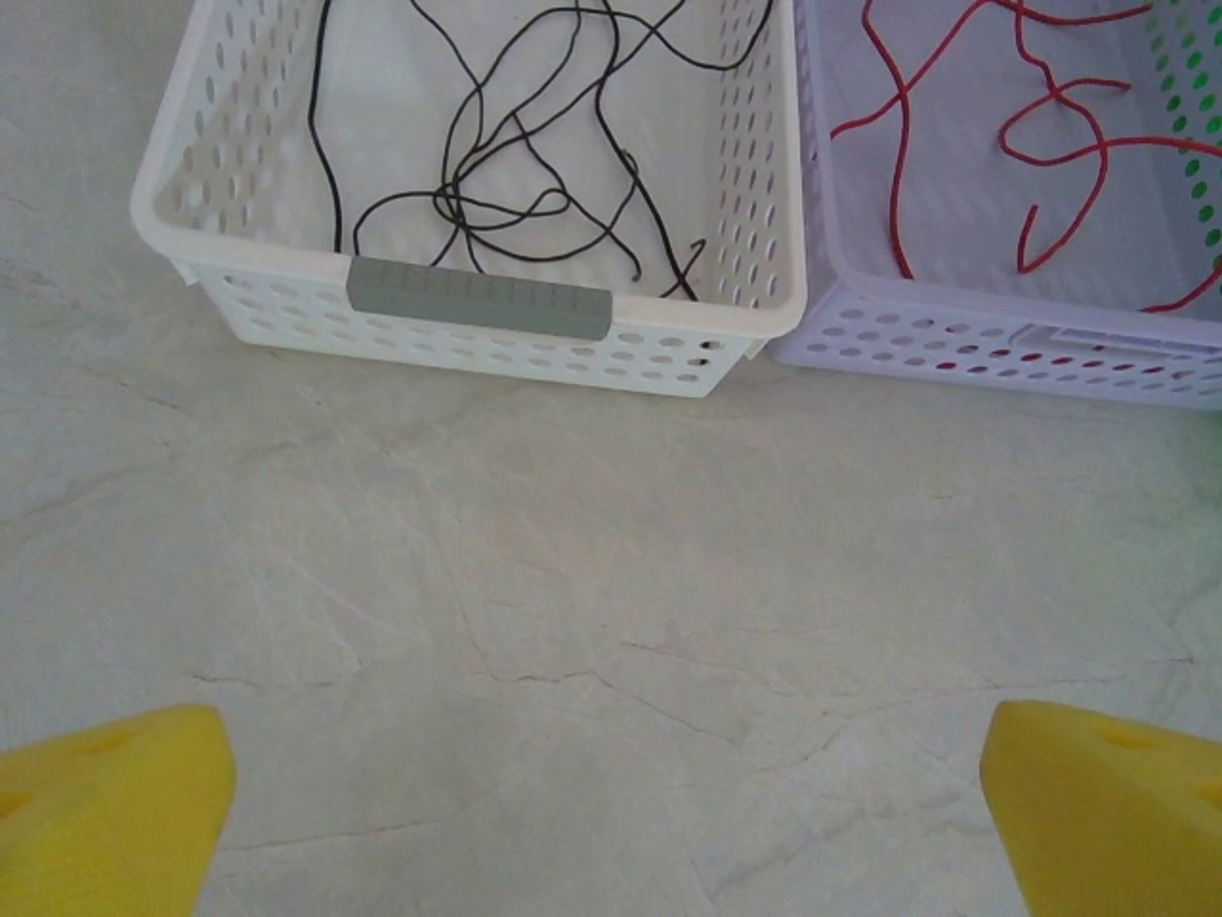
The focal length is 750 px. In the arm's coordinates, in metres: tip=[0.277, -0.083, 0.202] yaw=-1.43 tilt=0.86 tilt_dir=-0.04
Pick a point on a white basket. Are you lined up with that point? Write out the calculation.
White basket: pixel (231, 201)
Going straight down, the gripper lands at: (496, 759)
Offset right in the picture ≈ -0.108 m
Offset up in the picture ≈ 0.191 m
Picture right, in the arm's axes = (cos(yaw), sin(yaw)) = (cos(-1.43), sin(-1.43)) = (0.140, -0.990)
Picture up, in the arm's axes = (-sin(yaw), cos(yaw)) = (0.990, 0.140)
Move = offset right × picture right + offset up × picture up = -0.108 × (0.140, -0.990) + 0.191 × (0.990, 0.140) = (0.174, 0.134) m
Target = tip + move = (0.277, -0.083) + (0.174, 0.134) = (0.451, 0.051) m
Length of the move = √(0.174² + 0.134²) = 0.220 m
Lined up (within 0.02 m)? 0.220 ≥ 0.02, so no
